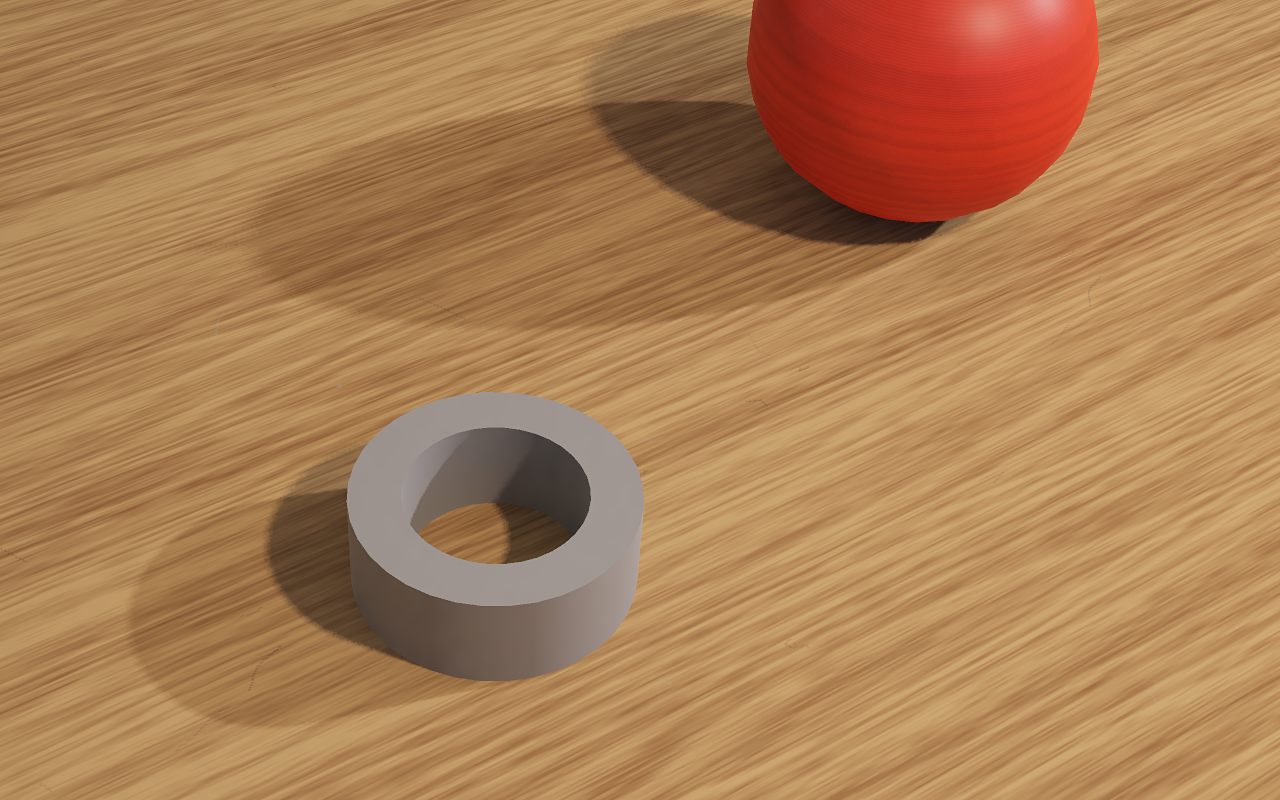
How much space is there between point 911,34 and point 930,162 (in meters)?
0.026

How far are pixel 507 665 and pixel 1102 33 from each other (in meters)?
0.247

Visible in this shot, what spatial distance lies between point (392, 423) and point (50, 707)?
0.074 meters

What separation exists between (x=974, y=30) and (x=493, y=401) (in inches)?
4.65

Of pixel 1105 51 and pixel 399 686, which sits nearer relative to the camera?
pixel 399 686

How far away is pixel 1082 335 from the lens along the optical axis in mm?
410

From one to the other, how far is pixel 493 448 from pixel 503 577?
0.116 feet

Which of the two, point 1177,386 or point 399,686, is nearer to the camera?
point 399,686

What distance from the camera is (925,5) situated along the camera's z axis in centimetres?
38.6

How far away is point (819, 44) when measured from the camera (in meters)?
0.395

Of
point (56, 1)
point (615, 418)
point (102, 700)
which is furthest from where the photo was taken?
point (56, 1)

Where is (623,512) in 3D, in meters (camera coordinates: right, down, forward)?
(-0.003, 0.019, 0.340)

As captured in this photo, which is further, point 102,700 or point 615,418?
point 615,418

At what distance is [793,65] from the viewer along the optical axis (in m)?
0.400

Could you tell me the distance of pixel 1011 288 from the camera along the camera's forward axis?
0.419 metres

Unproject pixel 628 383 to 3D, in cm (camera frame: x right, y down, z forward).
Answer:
(-0.2, -0.3, 39.1)

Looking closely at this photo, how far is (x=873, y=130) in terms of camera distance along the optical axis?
39.5 centimetres

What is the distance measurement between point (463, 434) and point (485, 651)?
4.1 cm

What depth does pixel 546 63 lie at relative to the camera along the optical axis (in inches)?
18.45

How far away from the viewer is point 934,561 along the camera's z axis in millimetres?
362

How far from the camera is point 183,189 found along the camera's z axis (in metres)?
0.426

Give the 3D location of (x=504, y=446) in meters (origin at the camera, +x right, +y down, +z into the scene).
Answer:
(-0.024, 0.008, 0.356)

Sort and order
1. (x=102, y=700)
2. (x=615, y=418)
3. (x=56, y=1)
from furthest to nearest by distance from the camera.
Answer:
(x=56, y=1) > (x=615, y=418) > (x=102, y=700)
